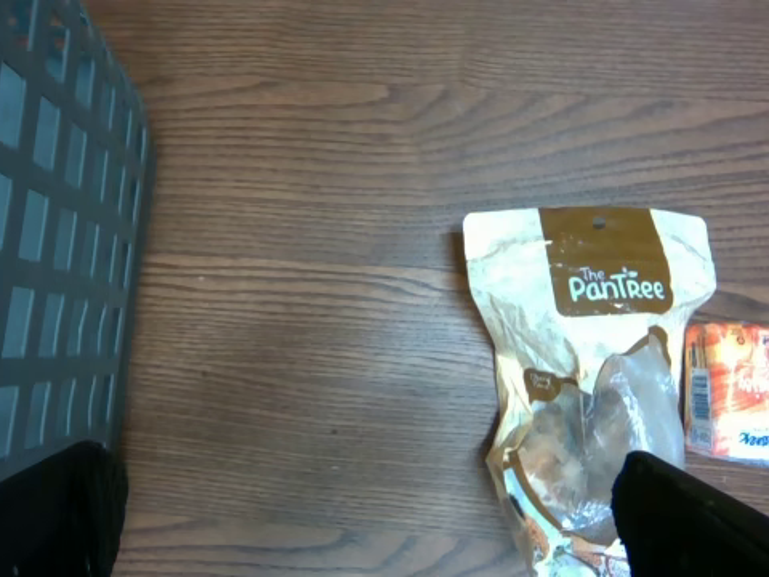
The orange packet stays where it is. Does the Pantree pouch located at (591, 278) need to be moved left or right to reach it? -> Right.
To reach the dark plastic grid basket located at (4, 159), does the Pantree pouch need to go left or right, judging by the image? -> Left.
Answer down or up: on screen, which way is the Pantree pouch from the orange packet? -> Up.
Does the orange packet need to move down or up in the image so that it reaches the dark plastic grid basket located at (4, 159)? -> Up.
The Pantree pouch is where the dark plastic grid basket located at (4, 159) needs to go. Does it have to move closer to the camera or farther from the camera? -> Farther.
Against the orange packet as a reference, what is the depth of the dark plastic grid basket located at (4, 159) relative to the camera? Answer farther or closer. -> Closer.
